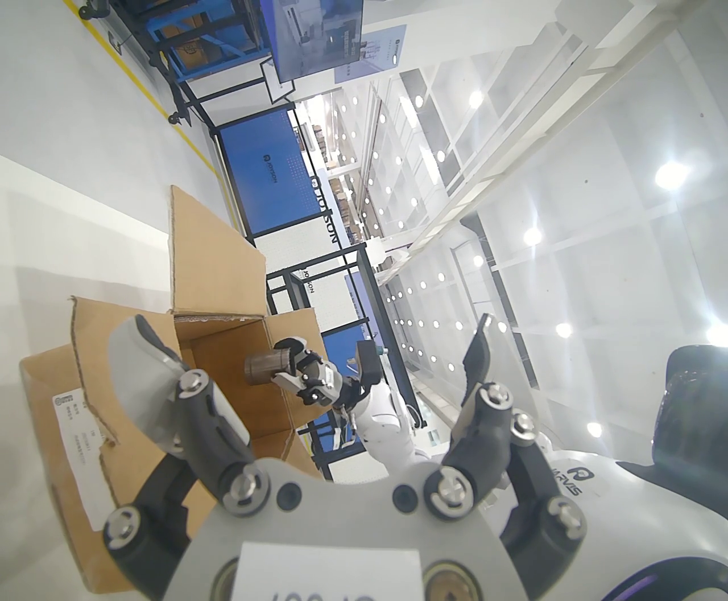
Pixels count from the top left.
Depth reading at the spot at 333,53?
The distance between the camera and the spot at 333,53 comes out to 2.33 meters.
Depth reading at the box at 228,342?
The distance between the camera and the box at 228,342 comes out to 0.53 meters.
Depth reading at the sleeve at 267,367?
The distance between the camera and the sleeve at 267,367 comes out to 0.41 meters.
